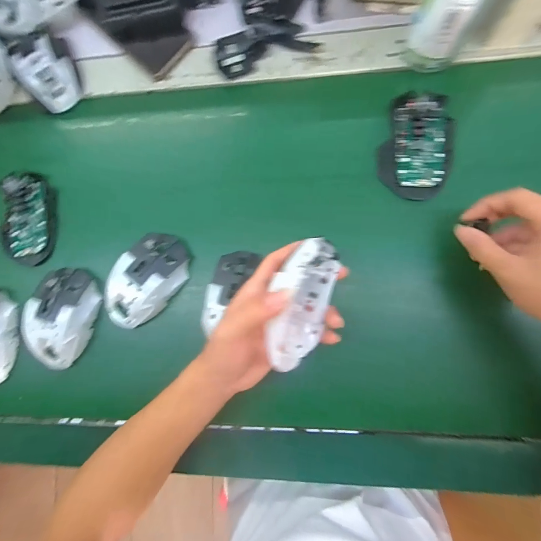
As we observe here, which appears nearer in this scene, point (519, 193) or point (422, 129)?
point (519, 193)

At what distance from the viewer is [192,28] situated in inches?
15.01

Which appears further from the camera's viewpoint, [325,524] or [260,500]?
[260,500]

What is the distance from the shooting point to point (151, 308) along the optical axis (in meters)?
0.334

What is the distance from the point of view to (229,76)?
37.3 centimetres

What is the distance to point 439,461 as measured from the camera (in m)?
0.313

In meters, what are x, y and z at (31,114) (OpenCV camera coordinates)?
(-0.317, -0.206, 0.400)

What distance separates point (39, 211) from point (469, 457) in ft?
1.830

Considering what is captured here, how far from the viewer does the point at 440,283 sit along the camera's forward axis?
40.1cm

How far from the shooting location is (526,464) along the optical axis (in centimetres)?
29.7

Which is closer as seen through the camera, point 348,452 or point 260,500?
point 348,452

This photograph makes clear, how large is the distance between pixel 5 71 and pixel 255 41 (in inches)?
12.14

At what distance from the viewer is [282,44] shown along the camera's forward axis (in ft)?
1.215

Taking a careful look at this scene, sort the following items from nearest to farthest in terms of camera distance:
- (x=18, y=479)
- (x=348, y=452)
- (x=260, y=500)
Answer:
1. (x=348, y=452)
2. (x=260, y=500)
3. (x=18, y=479)

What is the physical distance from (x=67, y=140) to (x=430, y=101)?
0.436 meters

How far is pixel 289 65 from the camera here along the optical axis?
36.9 centimetres

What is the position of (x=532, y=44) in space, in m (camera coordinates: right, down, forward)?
(0.284, -0.246, 0.346)

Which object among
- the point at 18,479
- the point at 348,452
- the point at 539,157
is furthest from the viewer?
the point at 18,479

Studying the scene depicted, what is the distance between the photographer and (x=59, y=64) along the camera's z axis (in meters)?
0.373

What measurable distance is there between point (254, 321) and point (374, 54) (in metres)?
0.346

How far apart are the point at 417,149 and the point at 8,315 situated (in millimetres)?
512

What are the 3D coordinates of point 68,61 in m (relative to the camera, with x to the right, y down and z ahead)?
(-0.251, -0.259, 0.377)

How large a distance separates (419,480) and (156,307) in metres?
0.329
